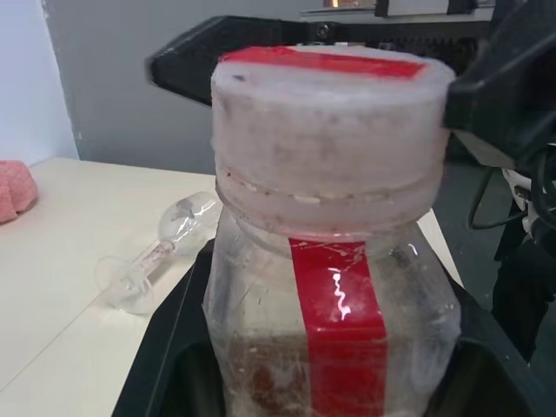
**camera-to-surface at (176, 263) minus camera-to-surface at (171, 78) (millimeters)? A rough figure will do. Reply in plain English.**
320 mm behind.

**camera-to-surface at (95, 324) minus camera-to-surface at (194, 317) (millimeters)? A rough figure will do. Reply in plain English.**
258 mm behind.

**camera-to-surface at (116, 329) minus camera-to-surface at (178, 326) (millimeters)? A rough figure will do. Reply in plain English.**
255 mm behind.

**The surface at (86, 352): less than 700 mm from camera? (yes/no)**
Yes

